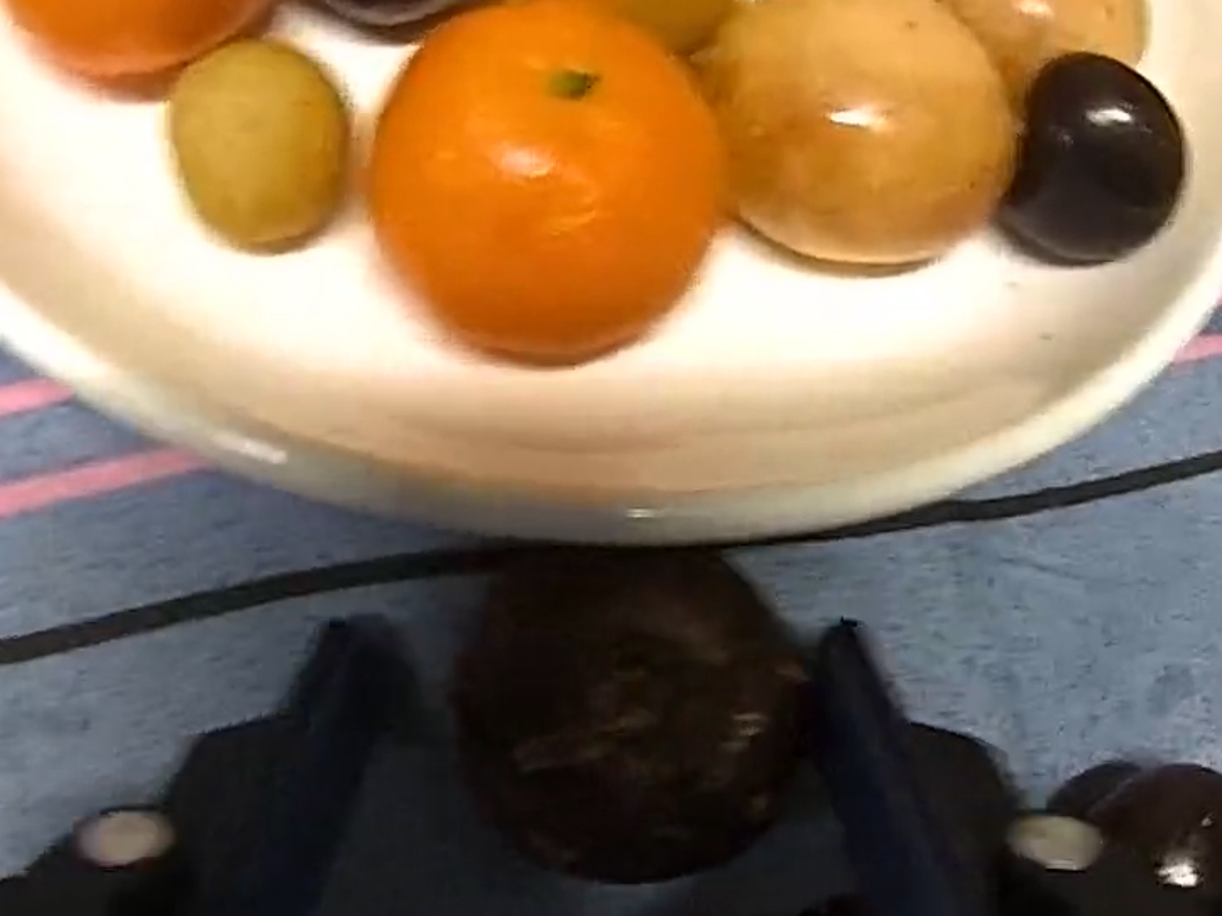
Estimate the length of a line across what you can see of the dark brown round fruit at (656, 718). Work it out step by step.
Physical span ≈ 4.0 cm
Opposite edges: (455, 718), (805, 718)
Span in the image = 805 - 455 = 350 px
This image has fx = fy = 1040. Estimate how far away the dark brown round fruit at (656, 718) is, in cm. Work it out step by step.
Distance from the camera = focal length × physical span / span in the image = 1040 × 4.0 / 350 = 11.9 cm
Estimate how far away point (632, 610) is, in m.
0.11
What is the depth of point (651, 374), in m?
0.14
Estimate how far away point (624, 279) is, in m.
0.12
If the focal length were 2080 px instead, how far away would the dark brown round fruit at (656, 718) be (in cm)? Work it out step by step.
Distance from the camera = focal length × physical span / span in the image = 2080 × 4.0 / 350 = 23.8 cm
